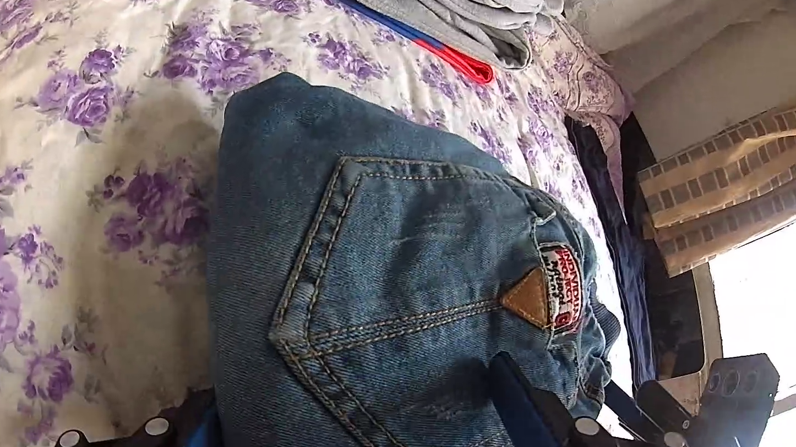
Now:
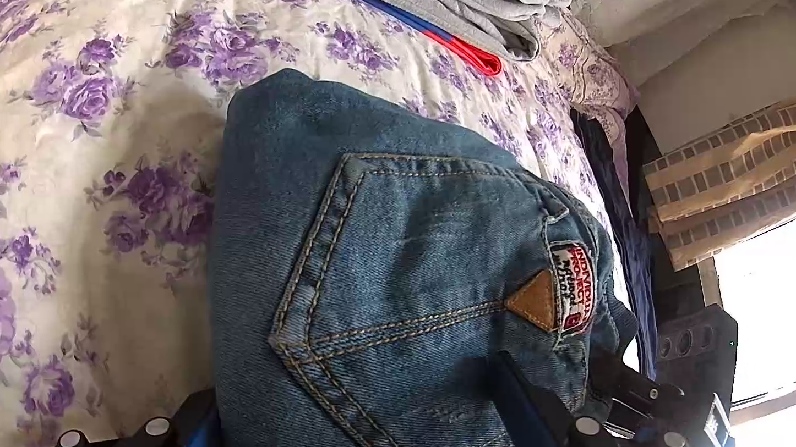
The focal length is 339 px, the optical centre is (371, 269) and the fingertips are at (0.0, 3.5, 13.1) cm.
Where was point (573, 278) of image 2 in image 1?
[561, 278]
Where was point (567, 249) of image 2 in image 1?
[555, 250]
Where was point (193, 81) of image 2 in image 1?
[189, 91]
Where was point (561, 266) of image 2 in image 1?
[549, 266]
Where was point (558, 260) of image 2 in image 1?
[547, 260]
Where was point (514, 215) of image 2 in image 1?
[504, 216]
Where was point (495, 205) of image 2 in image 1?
[486, 207]
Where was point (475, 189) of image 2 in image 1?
[467, 192]
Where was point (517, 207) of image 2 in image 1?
[507, 209]
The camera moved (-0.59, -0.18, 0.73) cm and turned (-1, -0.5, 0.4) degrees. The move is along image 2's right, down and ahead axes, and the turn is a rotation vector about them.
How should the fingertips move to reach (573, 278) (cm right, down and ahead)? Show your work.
Same point in image 1: (561, 278)
Lens distortion: too large to triangulate
Depth by eye ≈ 11.9 cm
Right of the camera ≈ 8.1 cm
Down from the camera ≈ 0.3 cm
Offset = (right, down, depth) - fingertips = (8.1, 0.3, 11.9) - (0.0, 3.5, 13.1) = (8.1, -3.2, -1.2) cm
Would the fingertips close on that exact spot? no
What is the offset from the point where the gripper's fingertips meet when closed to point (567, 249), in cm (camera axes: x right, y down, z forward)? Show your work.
Same point in image 1: (555, 250)
Lens distortion: too large to triangulate
Depth by eye ≈ 12.3 cm
Right of the camera ≈ 8.1 cm
Down from the camera ≈ -0.8 cm
Offset = (right, down, depth) - fingertips = (8.1, -0.8, 12.3) - (0.0, 3.5, 13.1) = (8.1, -4.3, -0.8) cm
Would the fingertips close on that exact spot? no
